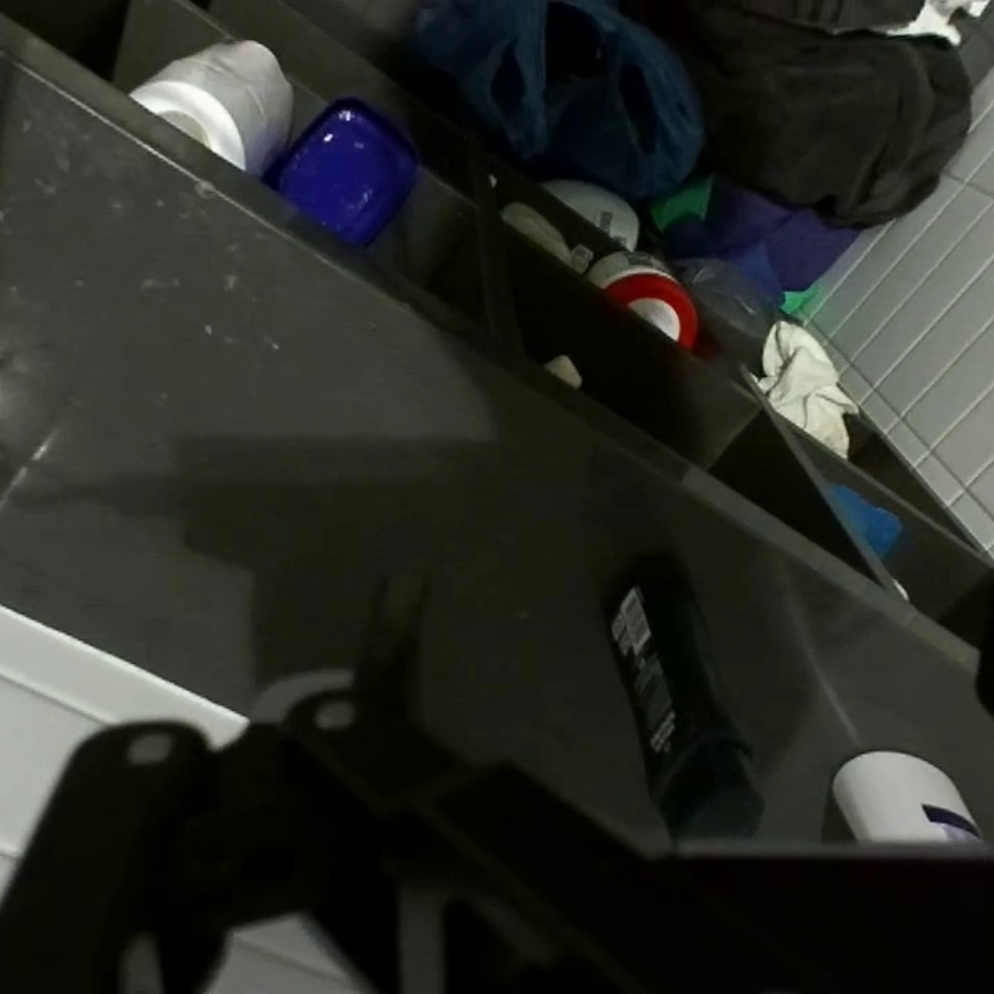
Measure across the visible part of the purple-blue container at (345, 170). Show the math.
Physical size ≈ 7.0 cm
Opposite edges: (303, 134), (399, 206)
Size in the image = sqrt((399 - 303)^2 + (206 - 134)^2) = 120 px
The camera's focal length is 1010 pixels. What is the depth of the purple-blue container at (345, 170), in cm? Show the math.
Distance from the camera = focal length * physical size / size in the image = 1010 * 7.0 / 120 = 58.9 cm
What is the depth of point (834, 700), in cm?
49.7
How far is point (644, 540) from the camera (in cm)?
44.0
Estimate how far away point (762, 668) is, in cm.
48.3
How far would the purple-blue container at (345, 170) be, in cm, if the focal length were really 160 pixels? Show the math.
Distance from the camera = focal length * physical size / size in the image = 160 * 7.0 / 120 = 9.3 cm
